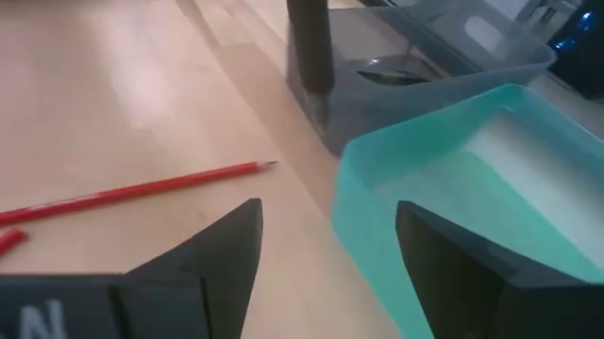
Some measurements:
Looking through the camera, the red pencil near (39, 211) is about 18.0 centimetres away.
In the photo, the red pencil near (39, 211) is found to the left of the gripper.
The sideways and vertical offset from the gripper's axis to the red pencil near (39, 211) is 16.6 centimetres to the left and 3.2 centimetres down.
